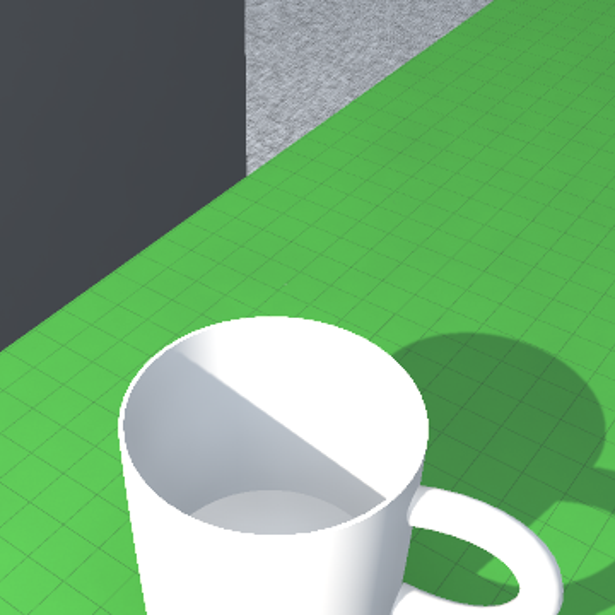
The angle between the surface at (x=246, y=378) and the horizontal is 89°.
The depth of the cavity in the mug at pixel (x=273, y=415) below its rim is 6.8 cm.
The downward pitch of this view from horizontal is 39°.
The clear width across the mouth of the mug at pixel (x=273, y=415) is 7.2 cm.
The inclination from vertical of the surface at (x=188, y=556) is 1°.
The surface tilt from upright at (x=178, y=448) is 1°.
